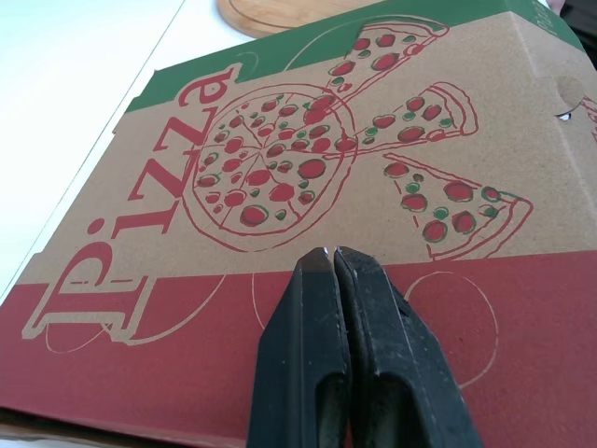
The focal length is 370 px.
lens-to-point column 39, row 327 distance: 13.8 centimetres
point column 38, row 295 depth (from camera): 14.9 centimetres
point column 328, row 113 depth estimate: 15.4 centimetres
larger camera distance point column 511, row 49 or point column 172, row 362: Point column 511, row 49
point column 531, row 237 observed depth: 9.2 centimetres
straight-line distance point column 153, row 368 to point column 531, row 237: 11.1 centimetres
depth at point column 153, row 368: 10.9 centimetres
